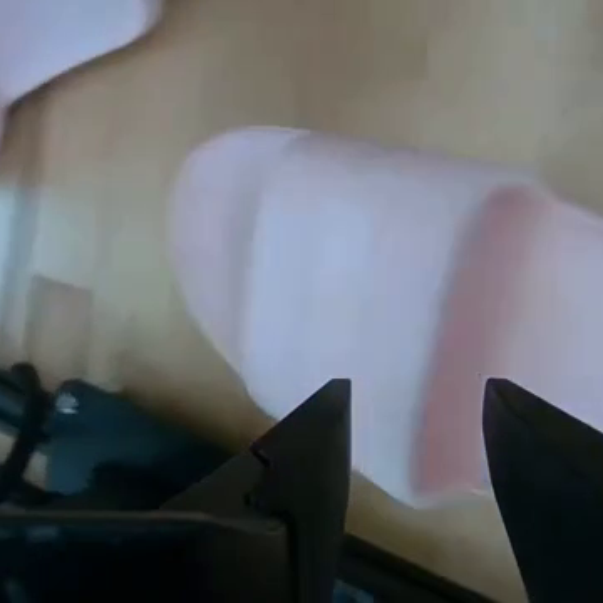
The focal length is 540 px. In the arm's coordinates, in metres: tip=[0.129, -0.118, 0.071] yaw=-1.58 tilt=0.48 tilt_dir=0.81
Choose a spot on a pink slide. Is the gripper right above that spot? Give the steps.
Pink slide: at (392, 268)
Where the gripper would land: (455, 362)
Error right in the picture ≈ -0.018 m
Error up in the picture ≈ 0.029 m
Picture right, in the arm's axes = (cos(yaw), sin(yaw)) = (cos(-1.58), sin(-1.58)) = (-0.009, -1.000)
Picture up, in the arm's axes = (-sin(yaw), cos(yaw)) = (1.000, -0.009)
Move = error right × picture right + error up × picture up = -0.018 × (-0.009, -1.000) + 0.029 × (1.000, -0.009) = (0.029, 0.018) m
New position = tip + move = (0.129, -0.118) + (0.029, 0.018) = (0.158, -0.100) m
Distance to move = √(0.029² + 0.018²) = 0.034 m
Lined up (within 0.02 m)? 0.034 ≥ 0.02, so no
